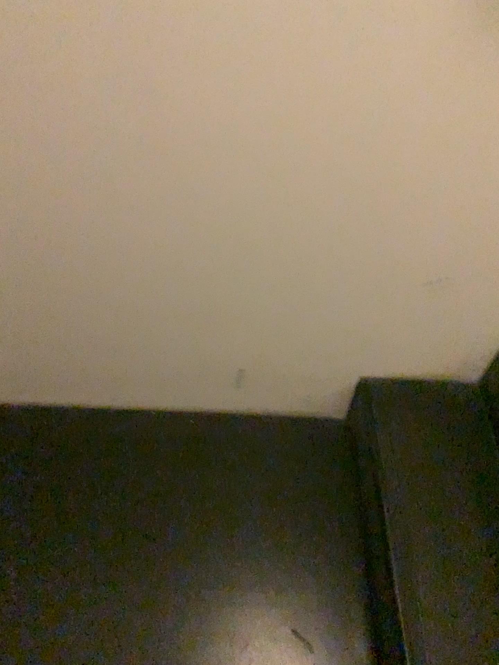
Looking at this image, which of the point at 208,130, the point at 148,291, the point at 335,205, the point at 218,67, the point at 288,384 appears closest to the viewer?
the point at 218,67

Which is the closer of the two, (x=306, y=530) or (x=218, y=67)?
(x=218, y=67)

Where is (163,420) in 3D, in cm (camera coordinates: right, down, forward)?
(-21, 23, 135)

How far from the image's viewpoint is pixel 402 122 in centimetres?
79

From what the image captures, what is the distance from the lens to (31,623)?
3.45 ft

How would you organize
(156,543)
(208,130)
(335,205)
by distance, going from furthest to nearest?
(156,543)
(335,205)
(208,130)

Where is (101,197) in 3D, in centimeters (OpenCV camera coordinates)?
(-24, -21, 89)

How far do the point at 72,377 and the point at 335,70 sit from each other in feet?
2.88

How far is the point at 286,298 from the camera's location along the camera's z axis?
3.52 ft

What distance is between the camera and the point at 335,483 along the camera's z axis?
1270 mm

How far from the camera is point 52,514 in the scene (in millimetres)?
1183

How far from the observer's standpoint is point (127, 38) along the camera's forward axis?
0.70m

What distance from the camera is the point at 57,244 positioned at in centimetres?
97

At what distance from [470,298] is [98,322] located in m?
0.74

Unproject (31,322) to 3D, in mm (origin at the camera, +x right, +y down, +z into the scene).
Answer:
(-445, -7, 1130)

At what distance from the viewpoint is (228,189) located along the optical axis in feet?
2.89

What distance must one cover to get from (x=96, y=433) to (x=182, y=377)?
25cm

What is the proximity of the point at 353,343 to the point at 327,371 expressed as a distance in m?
0.11

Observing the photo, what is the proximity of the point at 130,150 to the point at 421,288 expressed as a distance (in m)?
0.58

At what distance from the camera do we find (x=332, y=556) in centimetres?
116

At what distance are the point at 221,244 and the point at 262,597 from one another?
0.70 metres

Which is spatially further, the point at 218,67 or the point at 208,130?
the point at 208,130

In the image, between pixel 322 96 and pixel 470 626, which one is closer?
pixel 322 96
